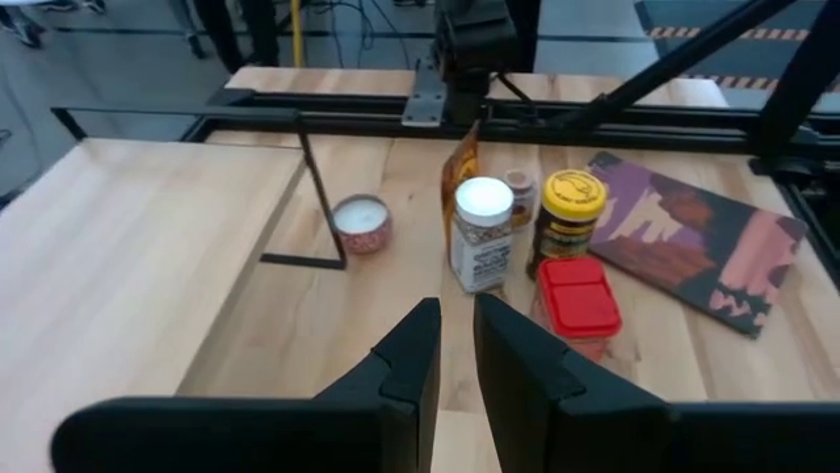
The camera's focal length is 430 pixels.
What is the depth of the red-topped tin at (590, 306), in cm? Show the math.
Actual span ≈ 6.7 cm
Opposite edges: (538, 271), (620, 327)
Span in pixels = sqrt((620 - 538)^2 + (327 - 271)^2) = 99 px
Depth = focal length * actual span / span in pixels = 430 * 6.7 / 99 = 29.1 cm
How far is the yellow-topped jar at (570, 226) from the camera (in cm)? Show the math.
Actual span ≈ 4.4 cm
Opposite edges: (537, 220), (592, 231)
Span in pixels = sqrt((592 - 537)^2 + (231 - 220)^2) = 56 px
Depth = focal length * actual span / span in pixels = 430 * 4.4 / 56 = 33.8 cm
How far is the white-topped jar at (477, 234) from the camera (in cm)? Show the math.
Actual span ≈ 4.9 cm
Opposite edges: (452, 233), (511, 237)
Span in pixels = sqrt((511 - 452)^2 + (237 - 233)^2) = 59 px
Depth = focal length * actual span / span in pixels = 430 * 4.9 / 59 = 35.7 cm
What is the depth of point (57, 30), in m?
2.814
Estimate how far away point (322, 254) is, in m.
0.447
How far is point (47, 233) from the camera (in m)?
0.279
